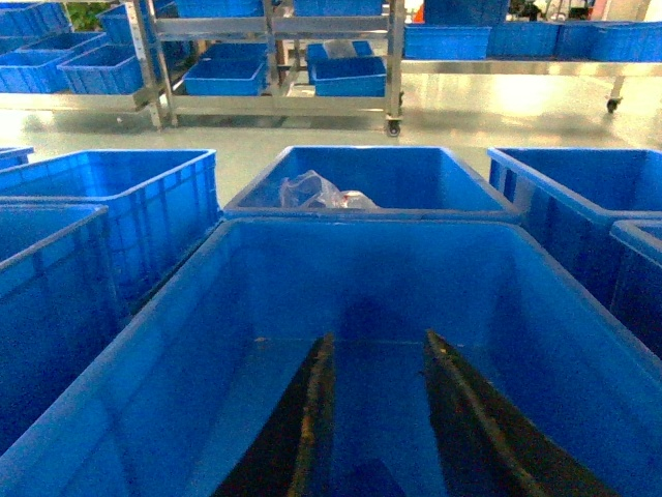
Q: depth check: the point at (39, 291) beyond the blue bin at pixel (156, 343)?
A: yes
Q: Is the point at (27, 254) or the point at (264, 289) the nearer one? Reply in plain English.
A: Should be the point at (27, 254).
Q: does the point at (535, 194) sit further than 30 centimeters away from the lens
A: yes
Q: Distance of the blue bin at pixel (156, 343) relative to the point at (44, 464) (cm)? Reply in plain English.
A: Looks like 10.5 centimeters.
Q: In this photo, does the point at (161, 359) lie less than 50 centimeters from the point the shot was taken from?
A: yes
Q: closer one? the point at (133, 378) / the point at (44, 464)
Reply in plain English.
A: The closer one is the point at (44, 464).
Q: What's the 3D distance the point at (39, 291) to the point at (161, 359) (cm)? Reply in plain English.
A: approx 20.3 centimeters
